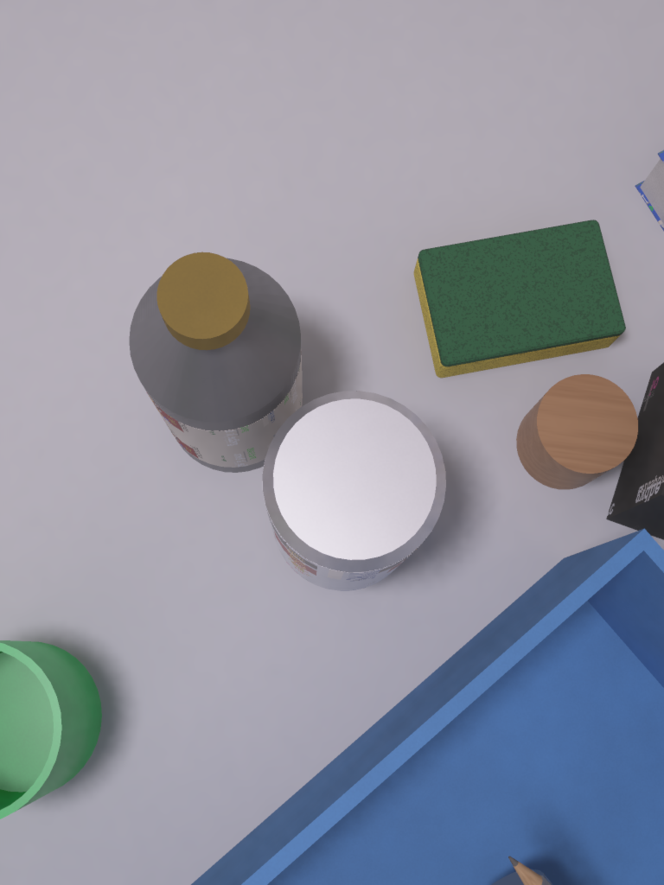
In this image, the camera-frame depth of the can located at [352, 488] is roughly 0.372 meters.
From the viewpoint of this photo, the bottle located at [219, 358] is 0.363 meters away.
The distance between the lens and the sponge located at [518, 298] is 0.487 meters.
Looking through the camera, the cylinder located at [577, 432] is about 0.456 meters away.
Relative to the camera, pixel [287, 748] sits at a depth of 0.471 meters.
